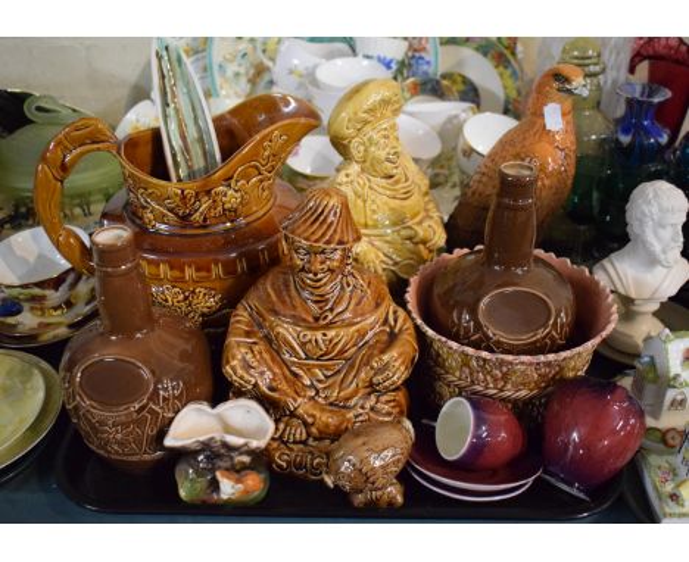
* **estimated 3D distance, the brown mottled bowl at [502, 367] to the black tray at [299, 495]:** 201 mm
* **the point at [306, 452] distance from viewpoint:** 1006 mm
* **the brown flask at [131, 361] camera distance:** 967 mm
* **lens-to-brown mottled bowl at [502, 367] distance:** 997 mm
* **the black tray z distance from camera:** 1007 mm
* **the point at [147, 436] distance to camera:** 983 mm
